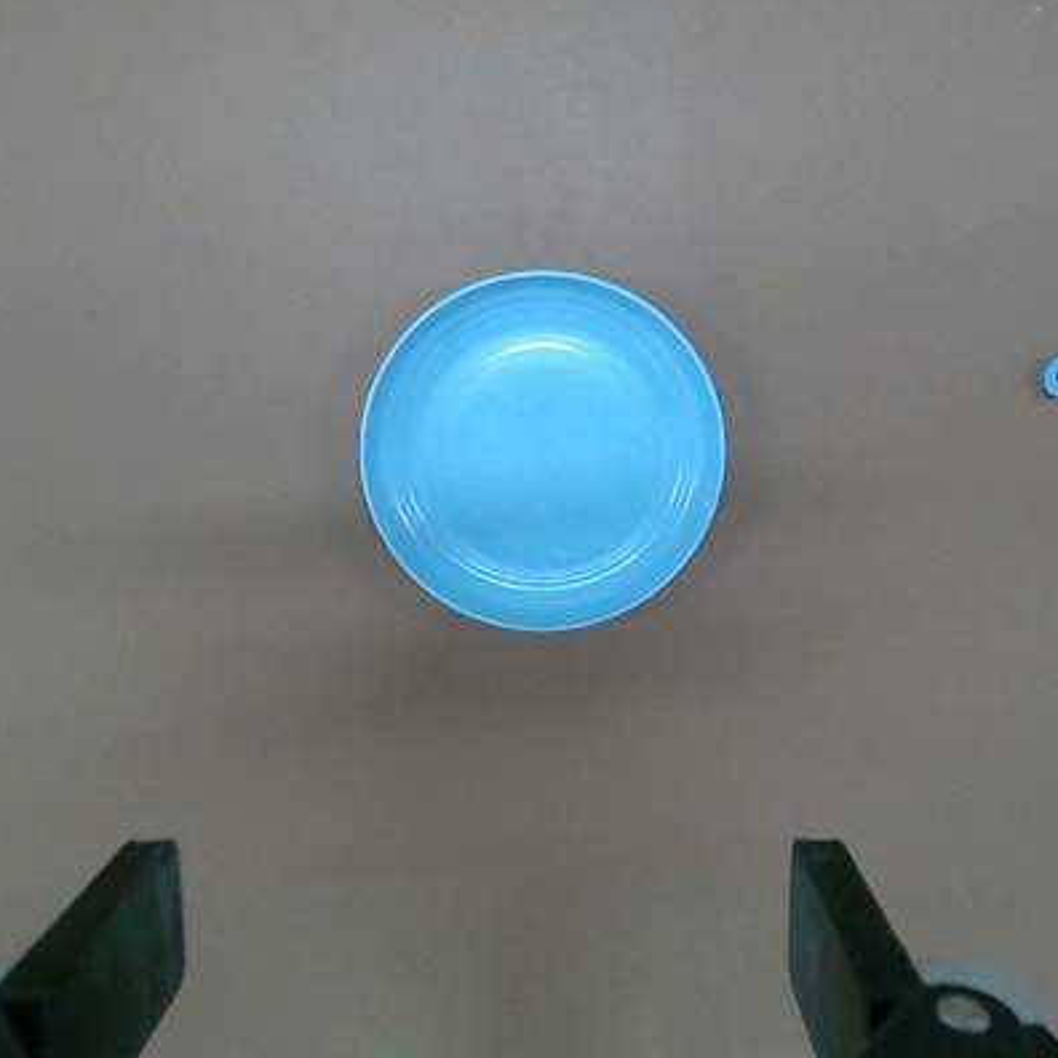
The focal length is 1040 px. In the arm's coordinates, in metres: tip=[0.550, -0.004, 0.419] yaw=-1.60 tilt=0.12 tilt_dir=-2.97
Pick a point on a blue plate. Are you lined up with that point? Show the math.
Blue plate: pixel (541, 426)
Going straight down, the gripper lands at: (515, 430)
Error right in the picture ≈ 0.014 m
Error up in the picture ≈ 0.002 m
Picture right, in the arm's axes = (cos(yaw), sin(yaw)) = (cos(-1.60), sin(-1.60)) = (-0.029, -1.000)
Picture up, in the arm's axes = (-sin(yaw), cos(yaw)) = (1.000, -0.029)
Move = error right × picture right + error up × picture up = 0.014 × (-0.029, -1.000) + 0.002 × (1.000, -0.029) = (0.002, -0.014) m
Goal = tip + move = (0.550, -0.004) + (0.002, -0.014) = (0.552, -0.018) m
Distance to move = √(0.002² + (-0.014)²) = 0.014 m
Lined up (within 0.02 m)? 0.014 < 0.02, so yes
